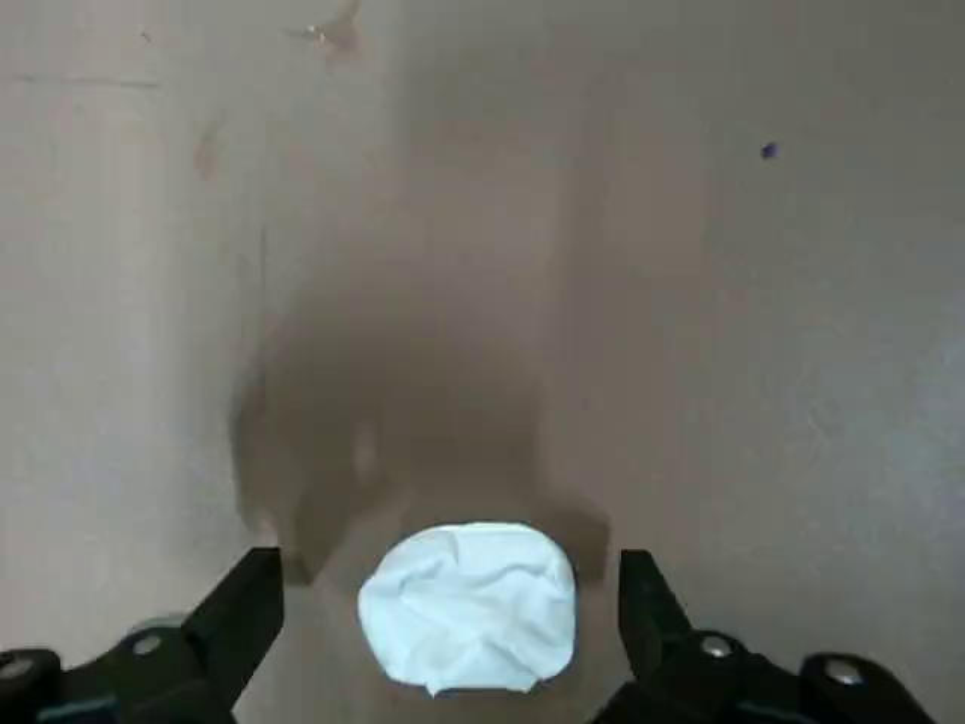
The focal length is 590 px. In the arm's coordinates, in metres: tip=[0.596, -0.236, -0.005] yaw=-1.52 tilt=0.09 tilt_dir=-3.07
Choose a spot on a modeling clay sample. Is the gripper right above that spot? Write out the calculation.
Modeling clay sample: at (469, 602)
Going straight down, the gripper lands at: (454, 560)
Gap right in the picture ≈ 0.005 m
Gap up in the picture ≈ 0.002 m
Picture right, in the arm's axes = (cos(yaw), sin(yaw)) = (cos(-1.52), sin(-1.52)) = (0.051, -0.999)
Picture up, in the arm's axes = (-sin(yaw), cos(yaw)) = (0.999, 0.051)
Move = gap right * picture right + gap up * picture up = 0.005 * (0.051, -0.999) + 0.002 * (0.999, 0.051) = (0.002, -0.005) m
Goal = tip + move = (0.596, -0.236) + (0.002, -0.005) = (0.598, -0.241) m
Distance to move = sqrt(0.002^2 + (-0.005)^2) = 0.005 m
Lined up (within 0.02 m)? 0.005 < 0.02, so yes
